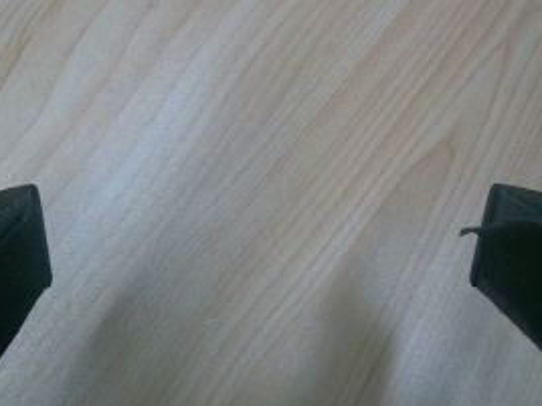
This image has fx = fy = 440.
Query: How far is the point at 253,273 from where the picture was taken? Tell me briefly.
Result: Maybe 12.0 cm.
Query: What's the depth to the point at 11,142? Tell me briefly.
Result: Roughly 12.7 cm.
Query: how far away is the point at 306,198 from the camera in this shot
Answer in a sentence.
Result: The depth is 13.2 cm.
